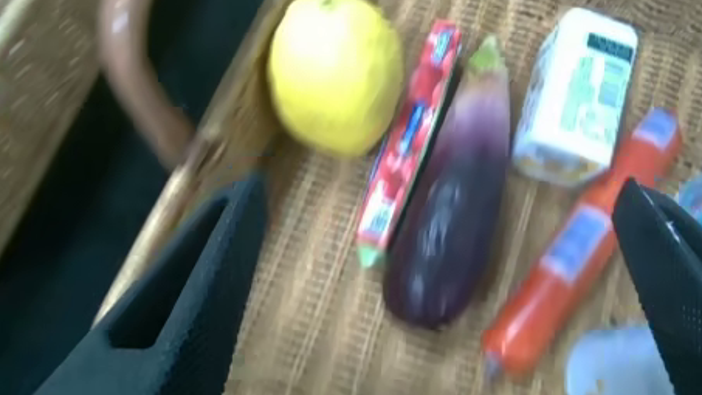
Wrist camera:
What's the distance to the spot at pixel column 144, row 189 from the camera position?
Close to 281mm.

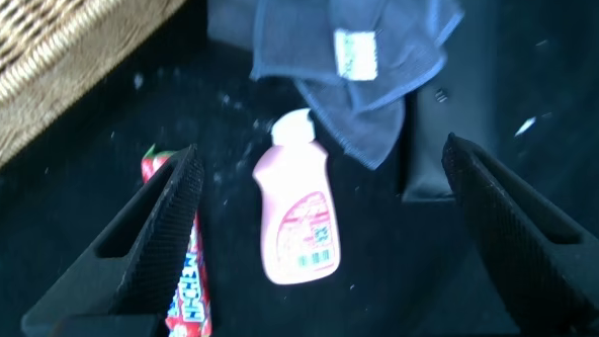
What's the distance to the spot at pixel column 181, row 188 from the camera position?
Close to 99mm.

